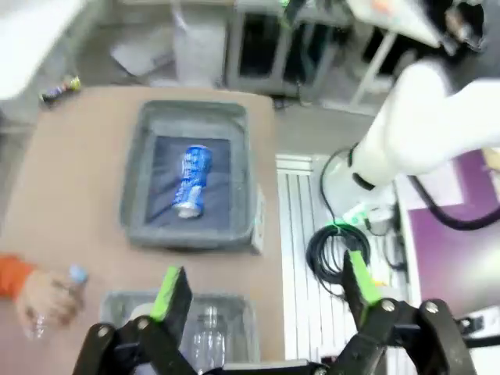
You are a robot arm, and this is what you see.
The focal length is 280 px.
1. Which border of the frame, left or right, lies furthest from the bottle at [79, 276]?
right
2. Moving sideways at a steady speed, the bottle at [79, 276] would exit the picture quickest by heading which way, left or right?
left
